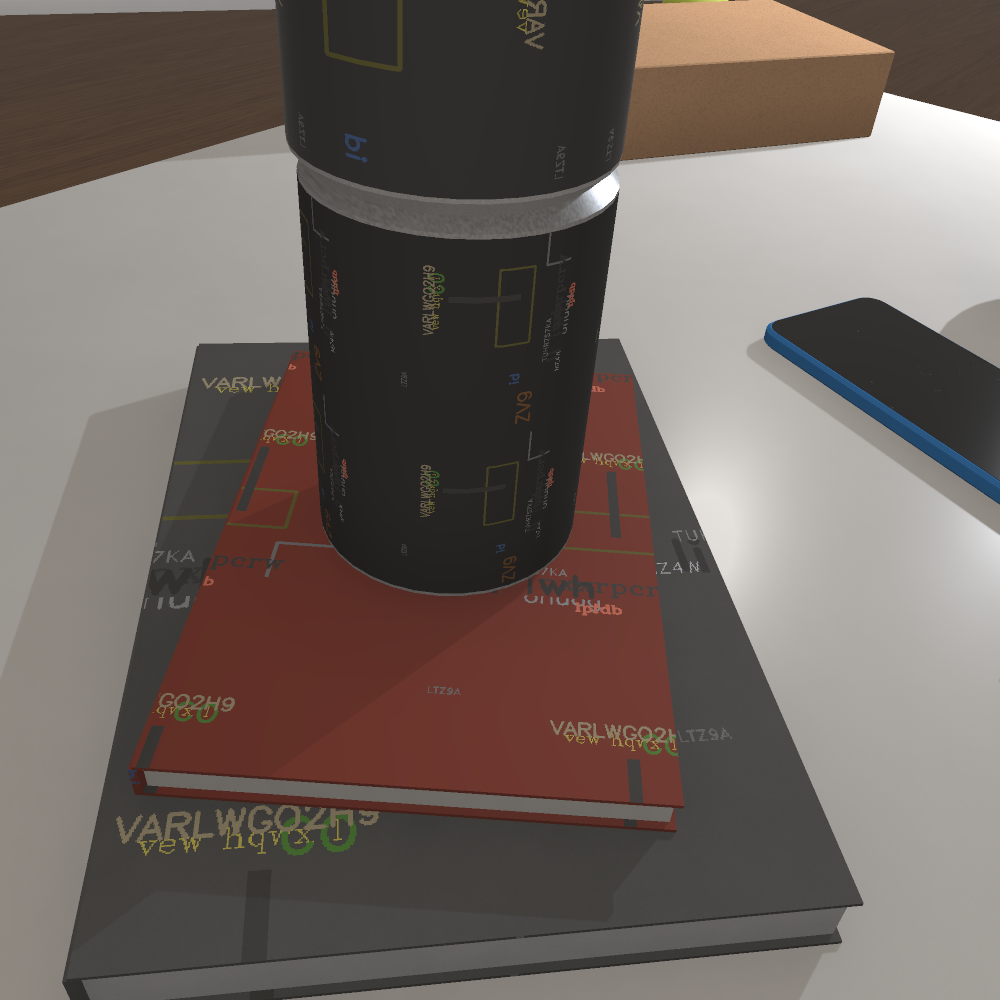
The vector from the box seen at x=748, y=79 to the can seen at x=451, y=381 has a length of 48.8 centimetres.
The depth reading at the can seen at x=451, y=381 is 22.1 centimetres.
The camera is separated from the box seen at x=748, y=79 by 61.5 centimetres.
